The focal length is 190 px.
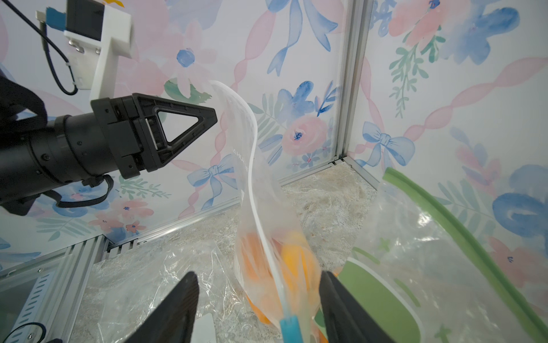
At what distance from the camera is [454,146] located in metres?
0.324

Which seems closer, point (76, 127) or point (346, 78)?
point (76, 127)

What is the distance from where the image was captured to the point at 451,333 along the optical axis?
4.62 inches

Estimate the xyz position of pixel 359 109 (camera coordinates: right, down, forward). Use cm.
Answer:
(25.5, -15.2, 50.2)

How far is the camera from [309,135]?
1.836 feet

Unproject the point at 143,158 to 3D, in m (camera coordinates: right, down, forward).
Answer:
(-0.110, -0.011, 0.179)

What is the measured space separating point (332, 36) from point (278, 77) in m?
0.142

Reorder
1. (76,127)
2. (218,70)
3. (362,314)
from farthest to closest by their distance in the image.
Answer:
(218,70) > (76,127) > (362,314)

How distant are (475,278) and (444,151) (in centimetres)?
31.5

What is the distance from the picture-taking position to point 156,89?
365mm

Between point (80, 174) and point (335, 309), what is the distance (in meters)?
0.225

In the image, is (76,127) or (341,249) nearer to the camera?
(76,127)

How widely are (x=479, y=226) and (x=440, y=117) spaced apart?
18.4cm

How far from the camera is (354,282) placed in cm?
17.0

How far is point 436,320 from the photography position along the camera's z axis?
0.407ft

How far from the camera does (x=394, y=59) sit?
0.373 meters

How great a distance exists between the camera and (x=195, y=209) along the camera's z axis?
1.883 ft

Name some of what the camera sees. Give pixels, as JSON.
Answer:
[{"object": "blue slider", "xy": [290, 326]}]
